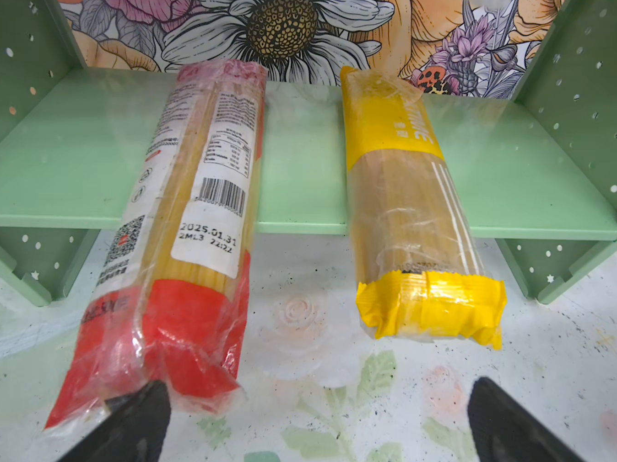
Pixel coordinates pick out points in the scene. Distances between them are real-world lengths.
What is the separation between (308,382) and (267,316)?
0.230 feet

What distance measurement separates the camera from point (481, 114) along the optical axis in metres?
0.335

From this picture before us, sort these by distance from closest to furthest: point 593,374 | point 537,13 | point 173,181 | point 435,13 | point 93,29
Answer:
point 173,181, point 593,374, point 93,29, point 435,13, point 537,13

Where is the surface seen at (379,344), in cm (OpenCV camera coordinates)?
(6.9, 10.2, 29.9)

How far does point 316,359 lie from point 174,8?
436 mm

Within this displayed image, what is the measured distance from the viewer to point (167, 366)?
129 mm

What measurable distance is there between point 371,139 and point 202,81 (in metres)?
0.151

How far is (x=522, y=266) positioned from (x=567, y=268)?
0.064 metres

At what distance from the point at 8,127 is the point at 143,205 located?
180 millimetres

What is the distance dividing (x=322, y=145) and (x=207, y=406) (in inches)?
8.16

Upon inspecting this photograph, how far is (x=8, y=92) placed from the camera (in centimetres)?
25.2

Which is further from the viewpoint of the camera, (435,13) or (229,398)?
(435,13)

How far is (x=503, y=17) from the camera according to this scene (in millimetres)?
501

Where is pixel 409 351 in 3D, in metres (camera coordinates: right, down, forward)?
(0.098, 0.108, 0.297)

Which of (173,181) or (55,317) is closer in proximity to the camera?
(173,181)

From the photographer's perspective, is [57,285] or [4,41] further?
[57,285]

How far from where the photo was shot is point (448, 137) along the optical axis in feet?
0.984

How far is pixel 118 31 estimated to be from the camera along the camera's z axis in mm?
407

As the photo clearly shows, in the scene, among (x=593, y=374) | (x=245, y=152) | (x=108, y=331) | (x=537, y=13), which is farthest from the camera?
(x=537, y=13)

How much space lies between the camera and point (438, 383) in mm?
280

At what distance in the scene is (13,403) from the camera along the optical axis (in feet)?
0.834

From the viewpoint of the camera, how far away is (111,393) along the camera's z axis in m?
0.129

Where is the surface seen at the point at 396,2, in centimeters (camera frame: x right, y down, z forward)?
(13.2, -31.9, 44.8)
